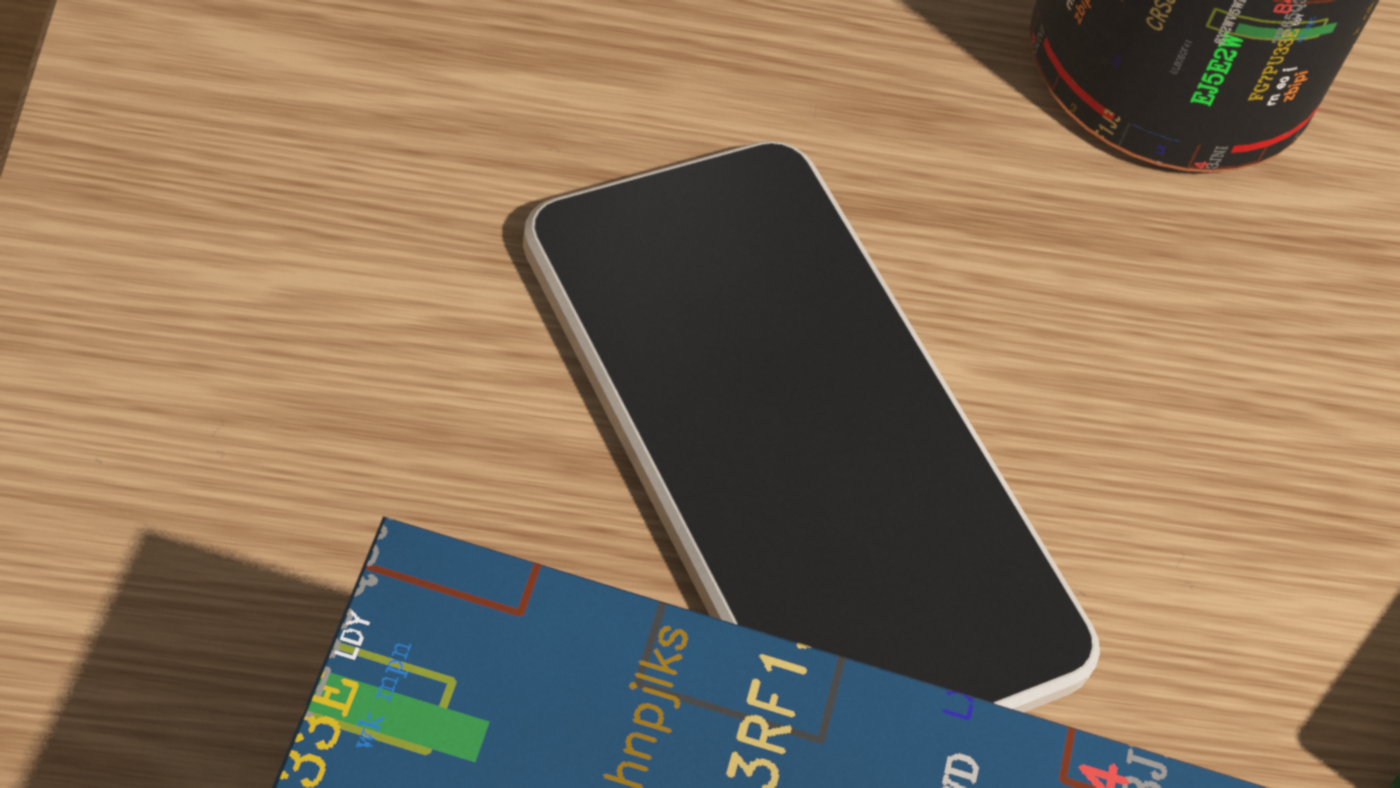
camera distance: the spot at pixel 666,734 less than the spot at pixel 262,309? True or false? True
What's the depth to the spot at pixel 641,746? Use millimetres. 368 mm
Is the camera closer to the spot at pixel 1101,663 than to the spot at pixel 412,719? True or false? False
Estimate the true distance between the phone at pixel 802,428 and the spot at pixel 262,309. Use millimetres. 119 mm
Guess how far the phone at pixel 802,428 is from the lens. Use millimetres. 472 mm
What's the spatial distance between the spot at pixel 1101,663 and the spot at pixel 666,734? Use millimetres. 127 mm
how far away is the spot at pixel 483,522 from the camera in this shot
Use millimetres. 457 mm
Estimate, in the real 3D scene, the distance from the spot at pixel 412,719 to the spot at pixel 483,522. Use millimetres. 97 mm
